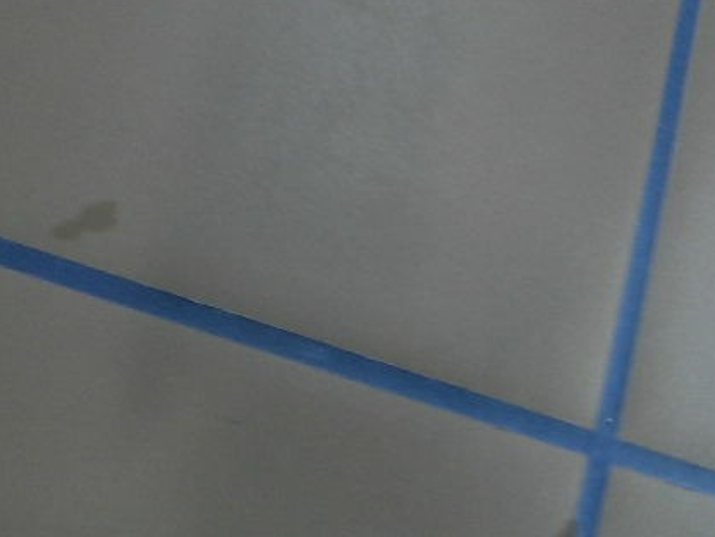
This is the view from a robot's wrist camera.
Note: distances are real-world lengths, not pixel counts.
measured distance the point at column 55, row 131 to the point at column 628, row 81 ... 9.9in.
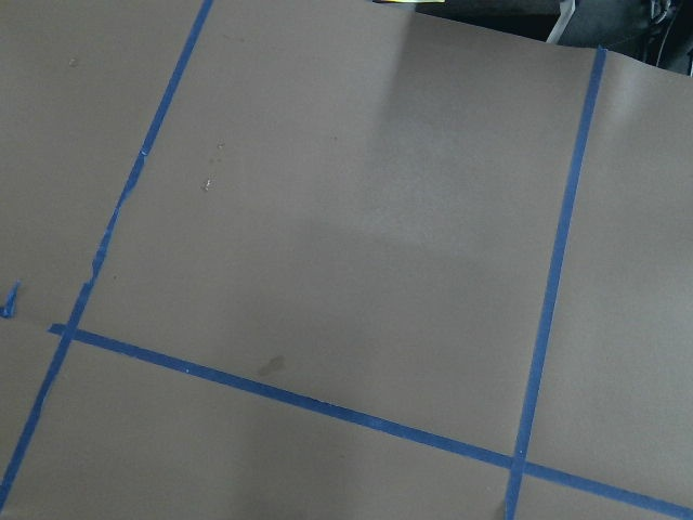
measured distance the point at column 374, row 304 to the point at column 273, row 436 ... 5.5in.
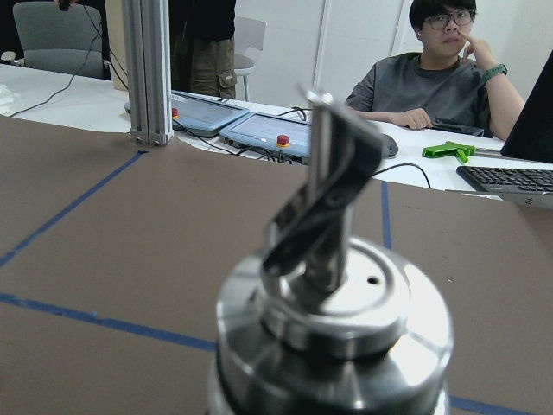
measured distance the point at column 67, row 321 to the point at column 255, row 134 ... 28.5in.
